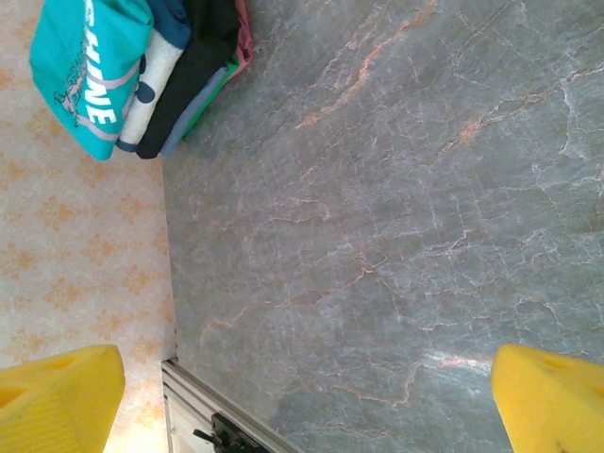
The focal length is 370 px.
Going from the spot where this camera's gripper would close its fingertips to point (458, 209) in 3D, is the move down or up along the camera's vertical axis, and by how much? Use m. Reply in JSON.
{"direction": "up", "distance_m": 0.045}

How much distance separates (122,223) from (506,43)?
2.196ft

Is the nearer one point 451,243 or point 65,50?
point 451,243

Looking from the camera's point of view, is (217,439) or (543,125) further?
(217,439)

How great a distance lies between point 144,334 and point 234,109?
50.6 cm

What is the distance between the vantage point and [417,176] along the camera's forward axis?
0.298 m

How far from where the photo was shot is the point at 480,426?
0.282 meters

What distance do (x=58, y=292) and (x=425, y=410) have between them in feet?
2.015

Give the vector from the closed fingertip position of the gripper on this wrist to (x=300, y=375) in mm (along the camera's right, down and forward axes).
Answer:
(-7, 144, 341)

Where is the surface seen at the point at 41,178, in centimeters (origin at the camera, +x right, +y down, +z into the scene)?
(-43.6, -7.4, 60.4)

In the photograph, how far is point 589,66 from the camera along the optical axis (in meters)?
0.212

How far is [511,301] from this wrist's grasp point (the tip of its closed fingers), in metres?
0.219

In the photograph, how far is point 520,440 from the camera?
83mm

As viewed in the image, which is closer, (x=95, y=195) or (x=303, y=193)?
(x=303, y=193)

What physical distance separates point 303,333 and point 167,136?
32.3 cm

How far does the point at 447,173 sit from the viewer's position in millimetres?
280

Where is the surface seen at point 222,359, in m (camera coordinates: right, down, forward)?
(-0.130, 0.211, 0.570)

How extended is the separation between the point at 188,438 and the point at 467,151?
0.720 meters

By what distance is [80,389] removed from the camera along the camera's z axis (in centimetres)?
7.8

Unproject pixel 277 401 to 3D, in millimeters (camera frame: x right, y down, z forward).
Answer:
(-36, 230, 475)

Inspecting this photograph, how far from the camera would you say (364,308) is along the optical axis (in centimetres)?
35.3

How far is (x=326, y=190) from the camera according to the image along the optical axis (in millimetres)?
373

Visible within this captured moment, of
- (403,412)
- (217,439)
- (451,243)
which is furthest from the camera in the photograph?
(217,439)

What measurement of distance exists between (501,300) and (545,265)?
40 millimetres

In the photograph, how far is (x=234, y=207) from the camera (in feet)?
1.631

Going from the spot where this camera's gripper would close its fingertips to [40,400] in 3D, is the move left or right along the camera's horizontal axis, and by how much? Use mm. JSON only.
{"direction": "left", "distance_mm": 49}

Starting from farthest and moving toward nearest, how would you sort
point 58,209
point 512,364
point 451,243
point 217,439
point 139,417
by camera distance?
point 139,417, point 58,209, point 217,439, point 451,243, point 512,364
